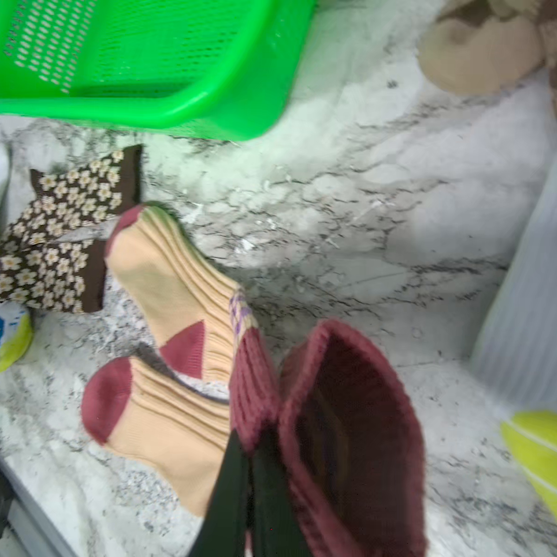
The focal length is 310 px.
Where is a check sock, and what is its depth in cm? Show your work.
Location: (183, 294)
Endpoints: (145, 316), (218, 271)
Size in the image = √((218 − 145)² + (316 − 271)²) = 86 px
True size ≈ 7.3 cm
Distance = focal length × true size ÷ size in the image = 310 × 7.3 ÷ 86 = 26.3 cm
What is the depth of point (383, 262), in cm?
20.3
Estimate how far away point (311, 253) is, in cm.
22.8
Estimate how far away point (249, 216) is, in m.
0.259
